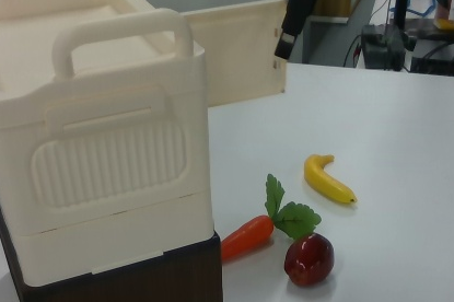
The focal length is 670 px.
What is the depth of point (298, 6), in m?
0.859
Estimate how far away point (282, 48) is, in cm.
91.2
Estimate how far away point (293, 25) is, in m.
0.874
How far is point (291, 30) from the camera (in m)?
0.876
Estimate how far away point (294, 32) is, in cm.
87.7
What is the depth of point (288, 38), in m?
0.905
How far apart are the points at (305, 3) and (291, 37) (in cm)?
5.5
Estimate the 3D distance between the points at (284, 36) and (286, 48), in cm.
1.7
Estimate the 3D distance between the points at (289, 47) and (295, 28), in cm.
3.7
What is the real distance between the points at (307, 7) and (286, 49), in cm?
7.1
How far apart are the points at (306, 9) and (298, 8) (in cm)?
1.1
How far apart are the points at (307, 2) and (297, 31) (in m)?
0.038
